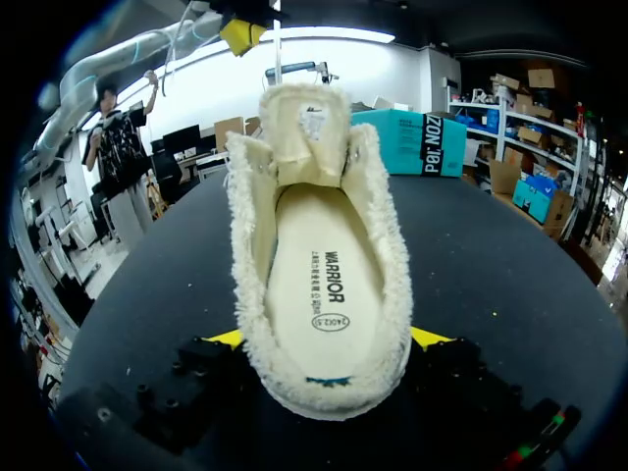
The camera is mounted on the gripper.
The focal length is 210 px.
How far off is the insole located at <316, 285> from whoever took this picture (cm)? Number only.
10.4
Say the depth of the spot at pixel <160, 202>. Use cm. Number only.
179.2
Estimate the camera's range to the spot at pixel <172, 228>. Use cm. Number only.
25.1
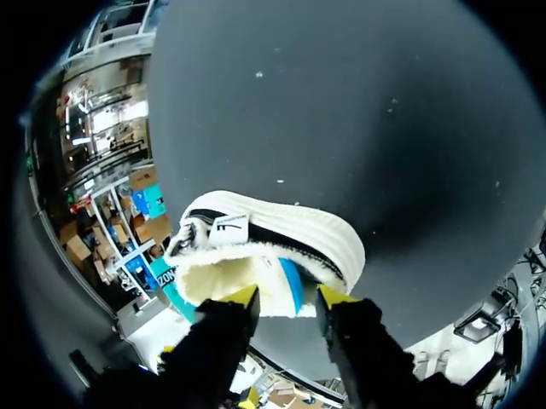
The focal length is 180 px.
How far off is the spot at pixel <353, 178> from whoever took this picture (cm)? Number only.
11.0
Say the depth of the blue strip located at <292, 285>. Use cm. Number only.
11.4
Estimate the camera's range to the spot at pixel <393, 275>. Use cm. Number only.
12.0
